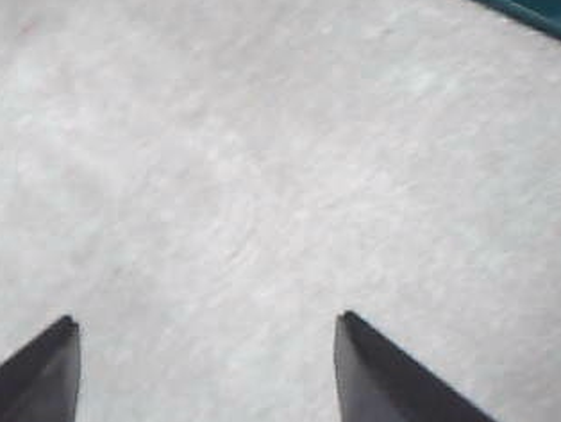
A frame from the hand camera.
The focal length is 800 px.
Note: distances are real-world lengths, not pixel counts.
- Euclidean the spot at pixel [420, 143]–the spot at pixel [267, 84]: 6.5 centimetres
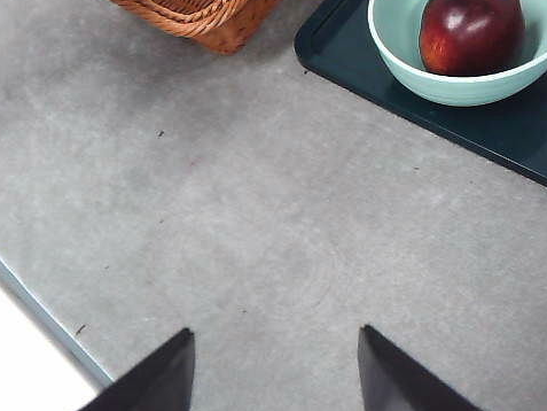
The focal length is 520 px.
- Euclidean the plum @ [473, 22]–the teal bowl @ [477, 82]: 4.1 centimetres
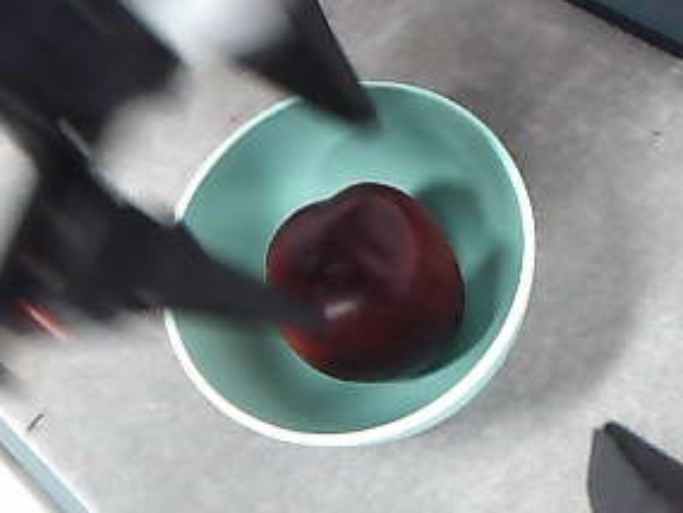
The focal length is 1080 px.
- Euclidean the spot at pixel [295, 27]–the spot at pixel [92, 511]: 20.7 centimetres
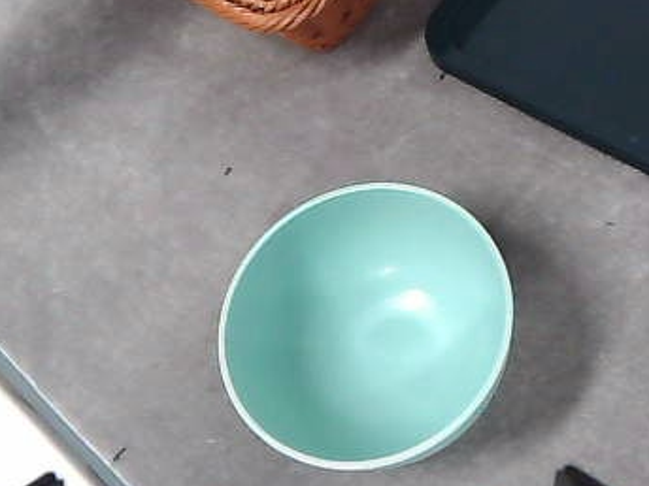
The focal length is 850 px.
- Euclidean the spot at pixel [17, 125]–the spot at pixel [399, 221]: 28.6 centimetres
